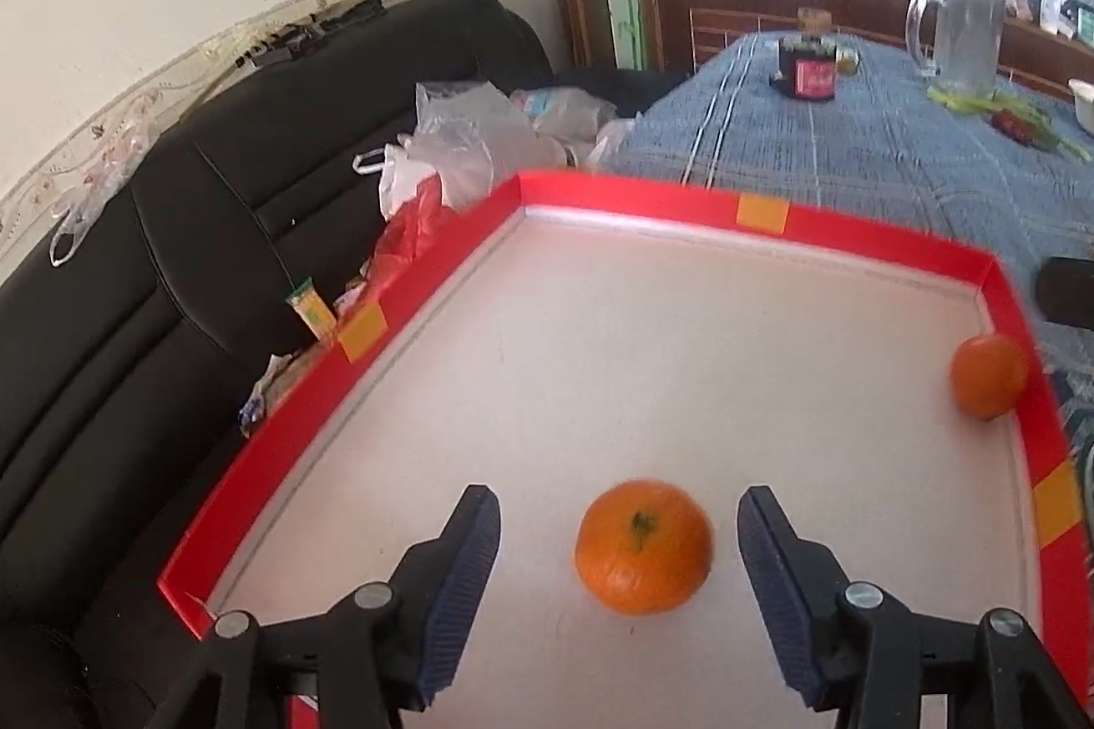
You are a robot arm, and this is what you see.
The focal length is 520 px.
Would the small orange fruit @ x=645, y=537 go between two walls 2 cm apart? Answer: No
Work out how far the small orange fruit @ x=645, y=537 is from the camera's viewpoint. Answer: Approximately 11.2 cm
